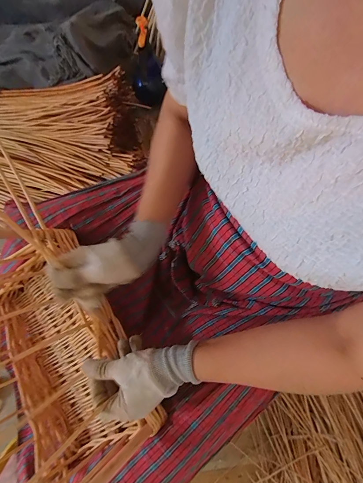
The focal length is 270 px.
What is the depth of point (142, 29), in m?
0.856
